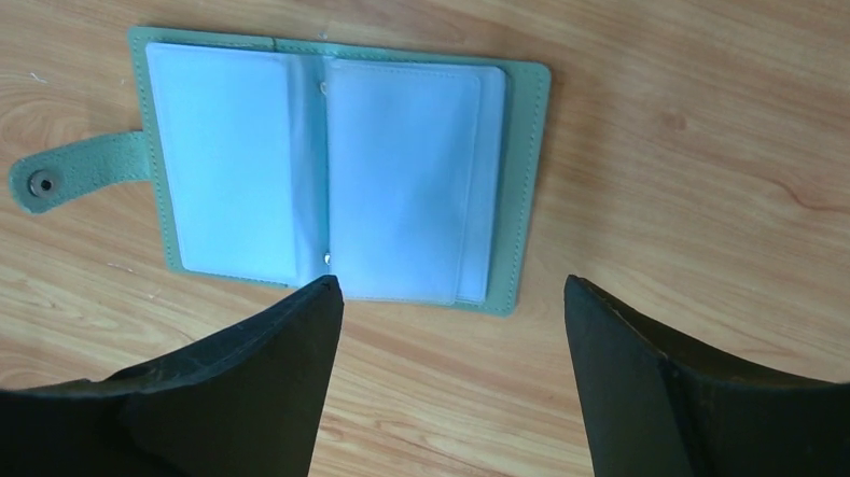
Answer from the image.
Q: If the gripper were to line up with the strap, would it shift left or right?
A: Left.
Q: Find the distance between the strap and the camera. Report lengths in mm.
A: Roughly 172mm.
